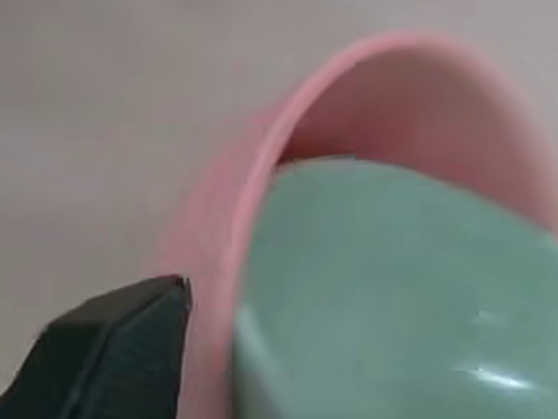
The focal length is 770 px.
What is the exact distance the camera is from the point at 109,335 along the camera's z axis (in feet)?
0.252

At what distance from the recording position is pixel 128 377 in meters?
0.079

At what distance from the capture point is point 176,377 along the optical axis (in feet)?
0.315

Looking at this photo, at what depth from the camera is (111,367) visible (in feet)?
0.245

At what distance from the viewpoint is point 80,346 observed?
75mm
